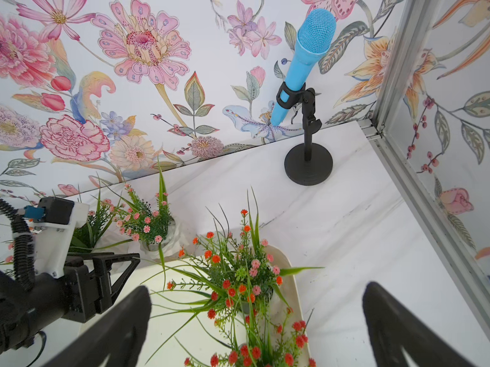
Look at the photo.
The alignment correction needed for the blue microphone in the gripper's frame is 3 inches right and 5 inches up.
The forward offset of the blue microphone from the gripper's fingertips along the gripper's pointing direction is 10 inches.
